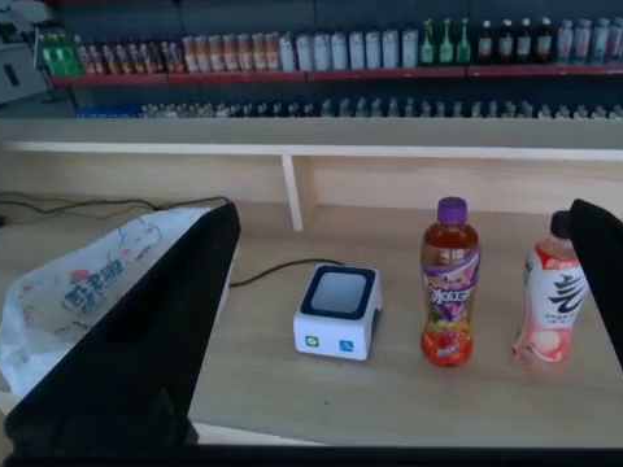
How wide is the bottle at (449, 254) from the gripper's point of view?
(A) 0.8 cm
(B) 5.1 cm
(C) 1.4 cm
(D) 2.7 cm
B
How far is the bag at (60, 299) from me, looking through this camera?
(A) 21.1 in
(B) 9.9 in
A
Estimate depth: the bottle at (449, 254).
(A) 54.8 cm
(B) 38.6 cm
B
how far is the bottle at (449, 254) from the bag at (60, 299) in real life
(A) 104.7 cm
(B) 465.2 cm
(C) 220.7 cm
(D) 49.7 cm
D
